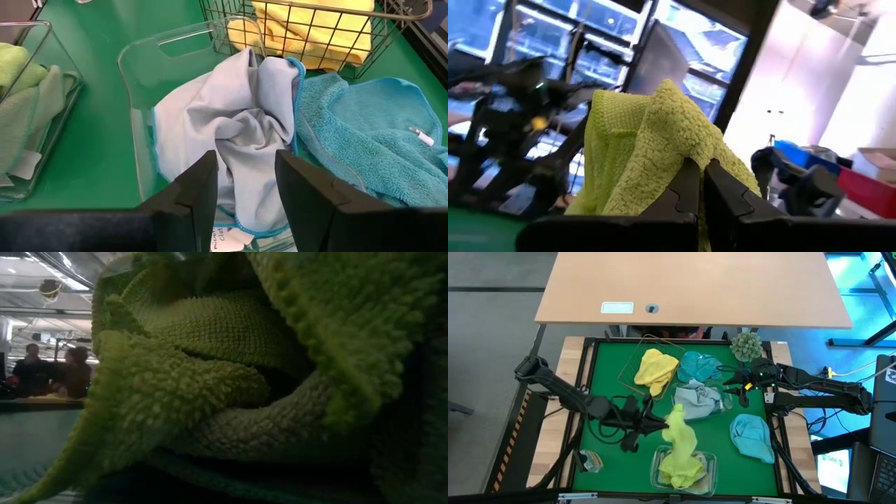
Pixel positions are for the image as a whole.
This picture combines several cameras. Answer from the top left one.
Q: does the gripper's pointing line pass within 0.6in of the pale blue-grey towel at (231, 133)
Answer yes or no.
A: No
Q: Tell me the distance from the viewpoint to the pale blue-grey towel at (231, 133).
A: 9.2in
